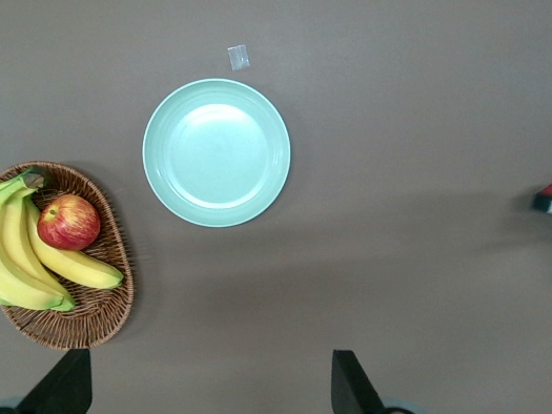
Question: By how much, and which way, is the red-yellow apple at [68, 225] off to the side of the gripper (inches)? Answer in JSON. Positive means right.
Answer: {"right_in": -8.1}

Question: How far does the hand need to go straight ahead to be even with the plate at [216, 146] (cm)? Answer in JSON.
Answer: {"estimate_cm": 40.4}

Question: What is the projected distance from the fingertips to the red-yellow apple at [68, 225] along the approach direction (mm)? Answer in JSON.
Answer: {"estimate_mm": 353}

